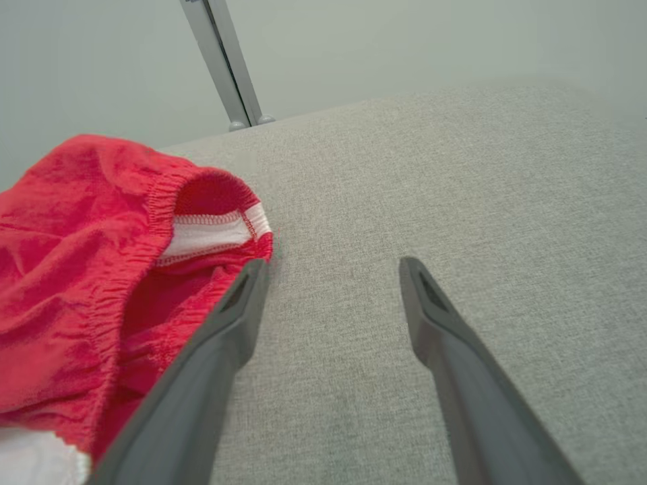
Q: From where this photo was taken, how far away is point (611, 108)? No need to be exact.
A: Roughly 0.30m
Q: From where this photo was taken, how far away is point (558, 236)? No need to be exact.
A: Roughly 0.20m
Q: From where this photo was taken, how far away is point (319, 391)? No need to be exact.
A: Roughly 0.16m
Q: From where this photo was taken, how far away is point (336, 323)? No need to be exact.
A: Roughly 0.18m
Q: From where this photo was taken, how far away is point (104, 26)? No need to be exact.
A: Roughly 0.58m
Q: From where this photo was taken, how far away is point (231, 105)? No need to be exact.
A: Roughly 0.71m
